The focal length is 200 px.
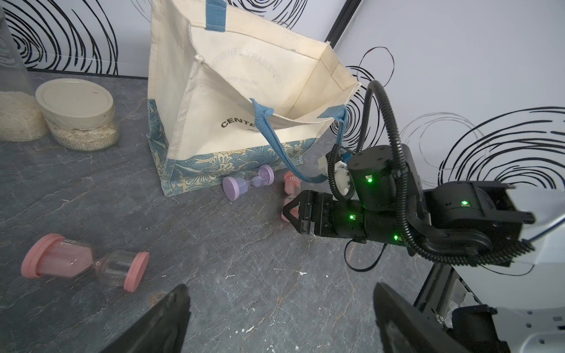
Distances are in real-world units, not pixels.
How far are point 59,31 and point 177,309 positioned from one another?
0.55m

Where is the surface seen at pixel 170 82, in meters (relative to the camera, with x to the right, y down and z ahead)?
(-0.138, -0.112, 0.246)

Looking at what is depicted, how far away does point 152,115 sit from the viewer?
32.0 centimetres

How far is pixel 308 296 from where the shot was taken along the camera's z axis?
34.7cm

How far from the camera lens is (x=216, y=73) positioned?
0.20 metres

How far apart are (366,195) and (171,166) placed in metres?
0.27

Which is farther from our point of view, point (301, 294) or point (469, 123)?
point (469, 123)

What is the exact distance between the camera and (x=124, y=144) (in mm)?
351

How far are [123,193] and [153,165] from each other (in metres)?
0.07

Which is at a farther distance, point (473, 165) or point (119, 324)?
point (473, 165)

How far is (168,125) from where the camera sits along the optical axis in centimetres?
27.0

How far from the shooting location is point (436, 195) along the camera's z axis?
23.9 centimetres

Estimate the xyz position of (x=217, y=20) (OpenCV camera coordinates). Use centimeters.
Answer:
(-9.4, -22.1, 29.4)

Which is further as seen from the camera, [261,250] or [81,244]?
[261,250]

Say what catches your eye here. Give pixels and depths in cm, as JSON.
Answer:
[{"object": "bag", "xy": [232, 92], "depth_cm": 23.4}, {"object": "worktop", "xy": [244, 274], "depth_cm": 32.0}]

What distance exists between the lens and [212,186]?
0.38m

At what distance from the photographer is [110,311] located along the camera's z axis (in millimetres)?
233

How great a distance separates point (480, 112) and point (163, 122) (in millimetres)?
690
